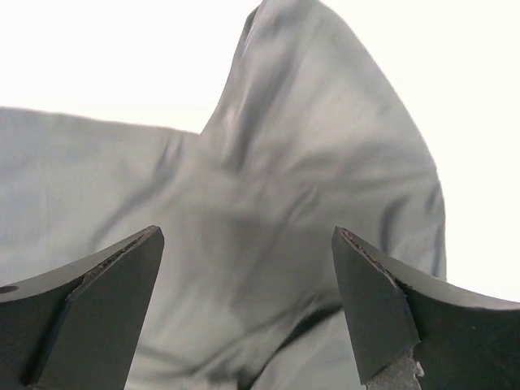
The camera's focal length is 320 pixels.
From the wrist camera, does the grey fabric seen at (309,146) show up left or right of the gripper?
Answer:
Right, as far as I can tell.
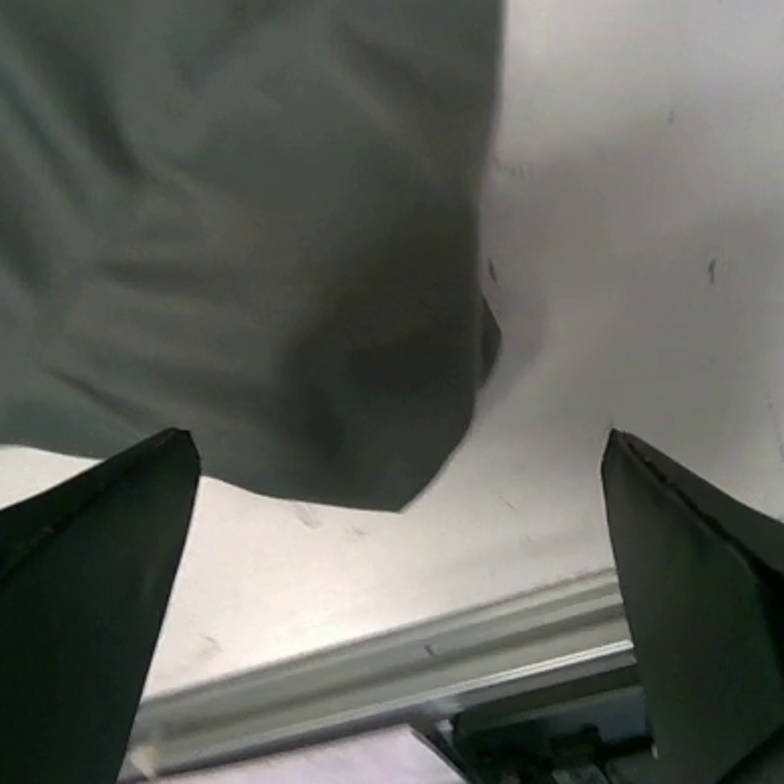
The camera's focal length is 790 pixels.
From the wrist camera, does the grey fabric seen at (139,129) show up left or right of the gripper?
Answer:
Left, as far as I can tell.
